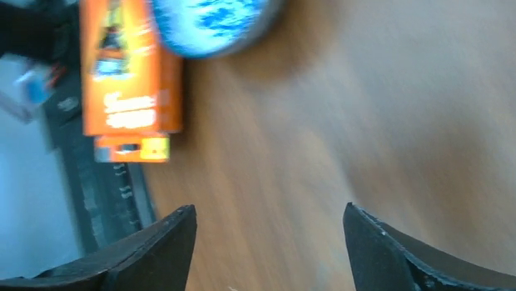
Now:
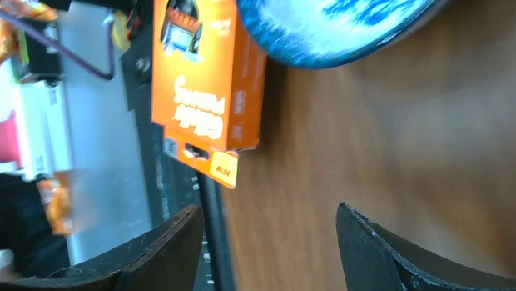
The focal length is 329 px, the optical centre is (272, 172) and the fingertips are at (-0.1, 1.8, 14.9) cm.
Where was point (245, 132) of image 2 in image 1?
[171, 118]
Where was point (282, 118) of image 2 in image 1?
[190, 116]
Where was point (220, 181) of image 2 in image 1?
[153, 160]
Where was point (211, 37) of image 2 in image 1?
[137, 58]
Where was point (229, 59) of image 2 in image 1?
[155, 68]
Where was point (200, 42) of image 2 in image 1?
[128, 64]
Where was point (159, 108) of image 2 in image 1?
[93, 122]
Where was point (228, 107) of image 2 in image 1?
[158, 100]
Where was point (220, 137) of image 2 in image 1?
[153, 123]
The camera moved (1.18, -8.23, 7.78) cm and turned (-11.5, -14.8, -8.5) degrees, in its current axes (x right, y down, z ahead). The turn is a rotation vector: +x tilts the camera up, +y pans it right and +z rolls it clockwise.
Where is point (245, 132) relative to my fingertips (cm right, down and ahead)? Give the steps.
Match in image 1: (171, 118)
Lens distortion: small
With the camera's turn undone = (171, 118) rotated by (11.5, 14.8, 8.5) degrees = (270, 42)
Parallax in y = 42 - 132 = -90 px
Pixels from centre = 42 - 172 = -130 px
Depth = (focal length * move down - pixels from centre * move ahead) / parallax = (329 * (-8.23) - (-130) * 7.78) / (-90) = (-2707.67 - (-1011.4)) / (-90) = -1696.27 / (-90) = 18.8 cm
Right of the camera = (x - centre x) * depth / focal length = (245 - 272) * 18.8 / 329 = -1.5 cm
Down from the camera = (y - centre y) * depth / focal length = (132 - 172) * 18.8 / 329 = -2.3 cm
Offset = (right, down, depth) - fingertips = (-1.5, -2.3, 18.8) - (-0.1, 1.8, 14.9) = (-1.4, -4.1, 3.9) cm
Between the fingers? no
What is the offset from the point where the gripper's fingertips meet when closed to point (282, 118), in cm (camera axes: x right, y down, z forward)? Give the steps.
Match in image 1: (190, 116)
Lens distortion: small
With the camera's turn undone = (190, 116) rotated by (11.5, 14.8, 8.5) degrees = (289, 41)
Parallax in y = 41 - 118 = -77 px
Pixels from centre = 41 - 172 = -131 px
Depth = (focal length * move down - pixels from centre * move ahead) / parallax = (329 * (-8.23) - (-131) * 7.78) / (-77) = (-2707.67 - (-1019.18)) / (-77) = -1688.49 / (-77) = 21.9 cm
Right of the camera = (x - centre x) * depth / focal length = (282 - 272) * 21.9 / 329 = 0.7 cm
Down from the camera = (y - centre y) * depth / focal length = (118 - 172) * 21.9 / 329 = -3.6 cm
Offset = (right, down, depth) - fingertips = (0.7, -3.6, 21.9) - (-0.1, 1.8, 14.9) = (0.8, -5.4, 7.0) cm
Between the fingers? no
